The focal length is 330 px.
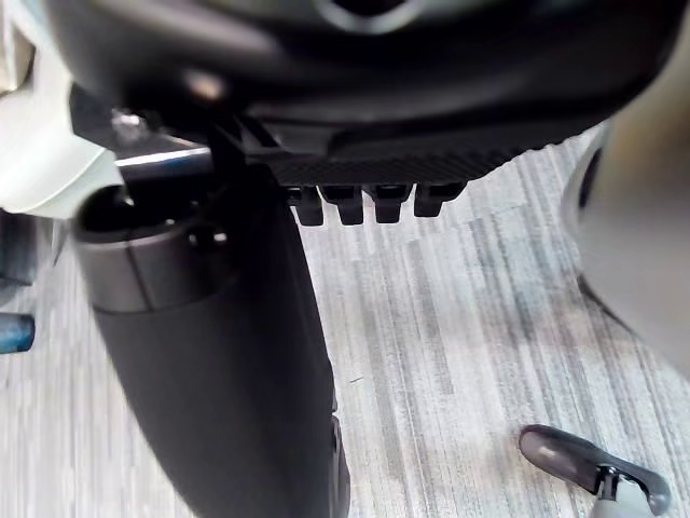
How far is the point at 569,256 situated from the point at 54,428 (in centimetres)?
178.1

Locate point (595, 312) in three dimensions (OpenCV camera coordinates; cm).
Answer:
(39.8, 8.0, 52.3)

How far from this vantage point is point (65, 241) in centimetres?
141.4

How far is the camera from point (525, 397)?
1.783 feet

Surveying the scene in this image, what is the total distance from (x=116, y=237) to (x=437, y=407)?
0.64 metres

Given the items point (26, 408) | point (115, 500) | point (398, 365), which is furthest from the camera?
point (26, 408)

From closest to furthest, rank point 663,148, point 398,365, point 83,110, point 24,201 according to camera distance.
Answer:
point 83,110 → point 663,148 → point 398,365 → point 24,201

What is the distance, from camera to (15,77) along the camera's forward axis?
65.7 centimetres

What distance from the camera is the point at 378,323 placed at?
667 mm

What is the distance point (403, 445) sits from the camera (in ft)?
2.01

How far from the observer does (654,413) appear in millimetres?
473

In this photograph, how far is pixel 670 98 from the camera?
0.09 meters

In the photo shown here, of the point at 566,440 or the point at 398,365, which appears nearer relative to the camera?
the point at 566,440

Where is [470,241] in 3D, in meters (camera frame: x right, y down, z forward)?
(0.229, -0.042, 0.614)

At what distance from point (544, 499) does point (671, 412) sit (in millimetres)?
230

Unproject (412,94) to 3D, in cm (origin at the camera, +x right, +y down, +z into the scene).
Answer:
(0.9, -2.4, 4.7)

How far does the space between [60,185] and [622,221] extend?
965mm

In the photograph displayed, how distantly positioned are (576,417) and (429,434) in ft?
0.79

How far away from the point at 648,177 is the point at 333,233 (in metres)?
0.66

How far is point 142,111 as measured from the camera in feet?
0.16

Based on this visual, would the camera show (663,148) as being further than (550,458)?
No

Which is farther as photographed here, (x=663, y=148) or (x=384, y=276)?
(x=384, y=276)

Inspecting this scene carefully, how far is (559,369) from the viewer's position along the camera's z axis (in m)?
0.53
